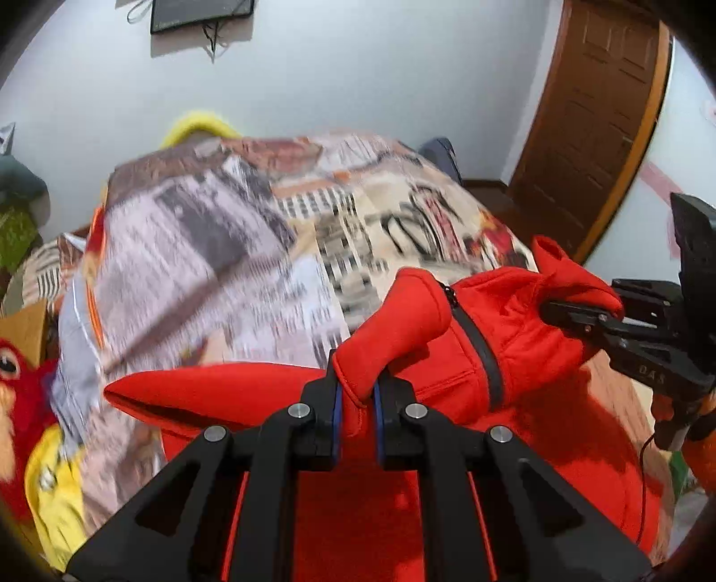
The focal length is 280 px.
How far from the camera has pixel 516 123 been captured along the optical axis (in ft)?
4.71

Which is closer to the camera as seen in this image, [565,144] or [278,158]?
[278,158]

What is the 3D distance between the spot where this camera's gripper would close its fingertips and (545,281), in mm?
131

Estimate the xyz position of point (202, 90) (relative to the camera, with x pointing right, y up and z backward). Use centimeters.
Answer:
(-55.9, 73.5, -68.2)

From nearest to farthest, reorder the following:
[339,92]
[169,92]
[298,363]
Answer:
[298,363] < [169,92] < [339,92]

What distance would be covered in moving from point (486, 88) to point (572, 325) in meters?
1.68

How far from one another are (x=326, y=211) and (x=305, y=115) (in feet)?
2.81

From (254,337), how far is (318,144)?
0.39 m

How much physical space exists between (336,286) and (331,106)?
1.04 meters

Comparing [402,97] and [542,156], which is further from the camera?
[542,156]

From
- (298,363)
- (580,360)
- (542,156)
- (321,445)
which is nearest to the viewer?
(321,445)

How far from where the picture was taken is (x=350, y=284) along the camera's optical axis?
0.30m

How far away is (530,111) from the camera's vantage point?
4.392 ft

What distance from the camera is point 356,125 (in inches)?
42.94

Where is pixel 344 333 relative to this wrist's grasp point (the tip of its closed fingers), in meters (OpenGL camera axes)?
(-0.010, -0.005, -0.123)

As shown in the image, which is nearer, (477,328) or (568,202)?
(477,328)

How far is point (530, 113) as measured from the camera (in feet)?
4.42

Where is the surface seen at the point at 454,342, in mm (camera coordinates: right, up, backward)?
(55, -29, -142)

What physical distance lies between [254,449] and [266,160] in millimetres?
460

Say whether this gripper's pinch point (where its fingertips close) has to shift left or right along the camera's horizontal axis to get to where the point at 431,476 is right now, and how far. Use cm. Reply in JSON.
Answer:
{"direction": "right", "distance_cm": 1.9}

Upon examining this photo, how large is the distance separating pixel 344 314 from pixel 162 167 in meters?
0.33

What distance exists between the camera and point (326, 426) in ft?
0.24

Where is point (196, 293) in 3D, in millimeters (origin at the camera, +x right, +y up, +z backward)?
(-179, -3, -272)

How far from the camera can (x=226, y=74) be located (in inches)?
26.69

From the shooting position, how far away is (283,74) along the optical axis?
0.79m

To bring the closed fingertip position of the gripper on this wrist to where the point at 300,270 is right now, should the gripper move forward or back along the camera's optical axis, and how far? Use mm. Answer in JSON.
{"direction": "forward", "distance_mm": 212}

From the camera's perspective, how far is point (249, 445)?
0.228 ft
